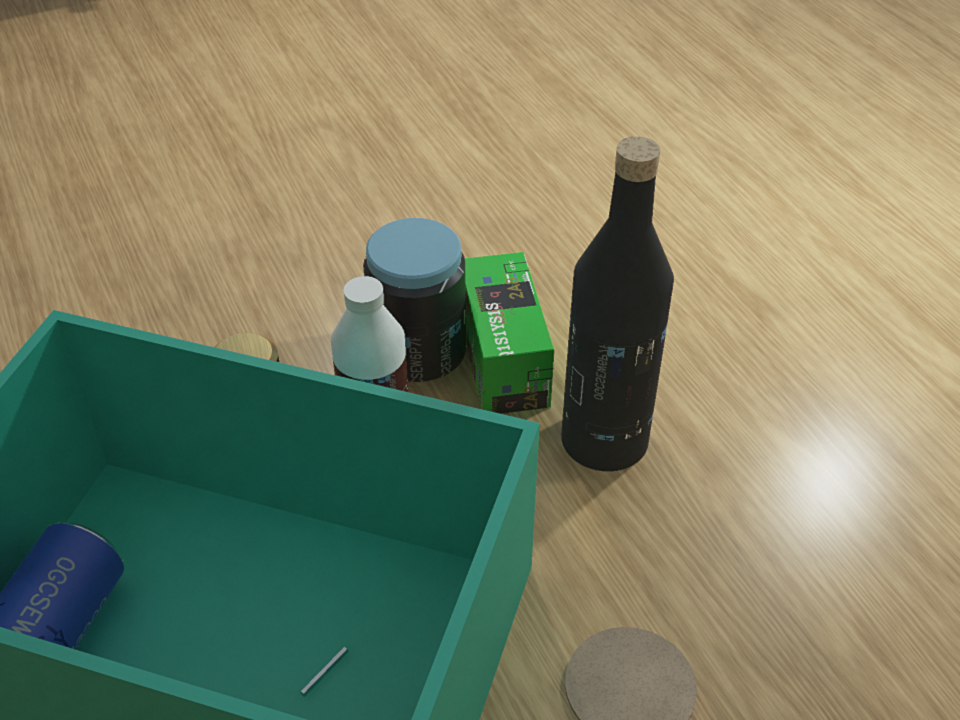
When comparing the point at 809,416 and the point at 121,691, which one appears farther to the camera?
the point at 809,416

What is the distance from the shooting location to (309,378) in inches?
32.81

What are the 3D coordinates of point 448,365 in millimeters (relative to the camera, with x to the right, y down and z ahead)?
(-28, 5, 1060)

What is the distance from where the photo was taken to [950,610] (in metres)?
0.897

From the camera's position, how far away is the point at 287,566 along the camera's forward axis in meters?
0.921

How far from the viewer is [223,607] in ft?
2.933

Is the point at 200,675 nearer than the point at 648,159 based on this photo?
No

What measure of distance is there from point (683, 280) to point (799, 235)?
0.148 m

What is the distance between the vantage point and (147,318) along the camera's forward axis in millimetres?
1127

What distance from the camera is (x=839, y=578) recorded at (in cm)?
91.7

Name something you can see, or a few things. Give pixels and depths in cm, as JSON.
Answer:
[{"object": "bottle", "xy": [618, 322], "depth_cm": 87.2}]

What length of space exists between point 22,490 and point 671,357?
1.873 feet

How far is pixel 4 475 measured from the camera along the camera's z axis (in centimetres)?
85.4

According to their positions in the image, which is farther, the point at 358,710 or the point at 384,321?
the point at 384,321

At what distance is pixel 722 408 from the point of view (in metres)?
1.045

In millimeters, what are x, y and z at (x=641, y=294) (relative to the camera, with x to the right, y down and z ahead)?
(118, -48, 859)

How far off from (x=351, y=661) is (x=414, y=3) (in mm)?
989

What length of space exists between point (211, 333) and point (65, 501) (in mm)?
233
